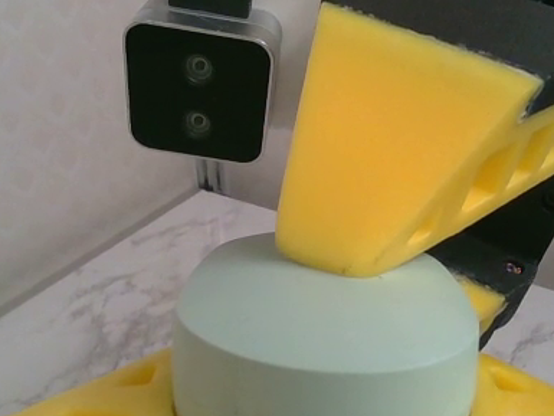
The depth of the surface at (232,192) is 0.947 metres.
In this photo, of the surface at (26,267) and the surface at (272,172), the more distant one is the surface at (272,172).
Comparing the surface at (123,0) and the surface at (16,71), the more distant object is the surface at (123,0).
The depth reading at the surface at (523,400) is 0.067 metres.
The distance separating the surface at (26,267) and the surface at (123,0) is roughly 0.349 metres.
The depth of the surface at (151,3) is 0.163 metres.
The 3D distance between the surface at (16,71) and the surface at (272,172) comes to 0.396 metres.
